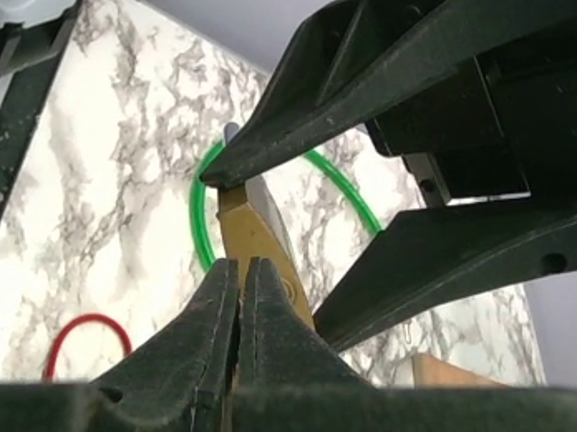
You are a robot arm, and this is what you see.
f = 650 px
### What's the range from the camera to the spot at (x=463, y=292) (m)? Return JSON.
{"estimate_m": 0.199}

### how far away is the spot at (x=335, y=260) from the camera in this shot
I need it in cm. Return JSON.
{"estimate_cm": 72.9}

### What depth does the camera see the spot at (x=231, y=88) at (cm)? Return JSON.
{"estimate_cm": 75.3}

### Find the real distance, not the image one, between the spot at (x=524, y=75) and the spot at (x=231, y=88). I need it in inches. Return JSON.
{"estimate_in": 22.9}

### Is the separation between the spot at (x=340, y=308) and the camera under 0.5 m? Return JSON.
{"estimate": true}

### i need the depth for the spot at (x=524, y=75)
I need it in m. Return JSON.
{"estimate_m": 0.198}

